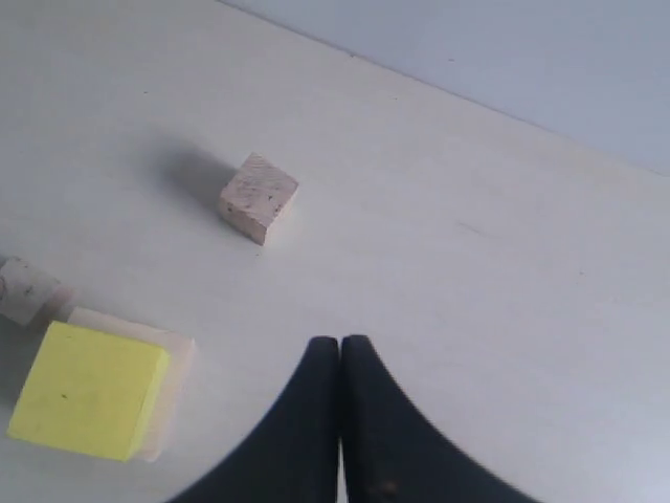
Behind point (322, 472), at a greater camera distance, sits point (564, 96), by 444 mm.
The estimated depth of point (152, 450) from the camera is 322 mm.
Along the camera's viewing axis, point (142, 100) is 484 mm out.
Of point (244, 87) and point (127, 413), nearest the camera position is point (127, 413).
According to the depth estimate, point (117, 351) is 278 mm from the camera.
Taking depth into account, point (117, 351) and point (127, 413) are 32 mm apart.
